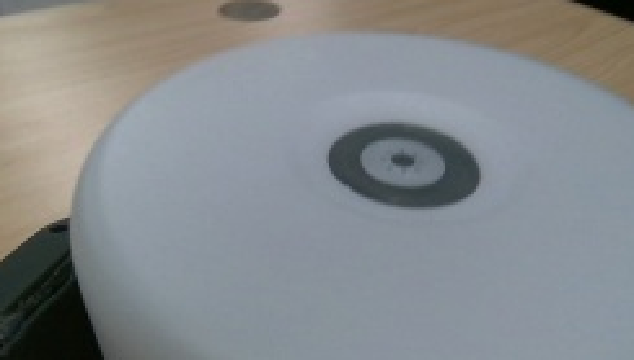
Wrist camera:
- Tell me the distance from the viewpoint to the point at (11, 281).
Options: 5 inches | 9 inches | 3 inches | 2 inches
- 3 inches
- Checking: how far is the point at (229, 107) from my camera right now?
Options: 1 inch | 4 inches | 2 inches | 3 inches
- 3 inches
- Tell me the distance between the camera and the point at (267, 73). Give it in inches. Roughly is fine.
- 3 inches.
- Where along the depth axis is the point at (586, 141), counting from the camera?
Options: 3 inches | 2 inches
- 3 inches
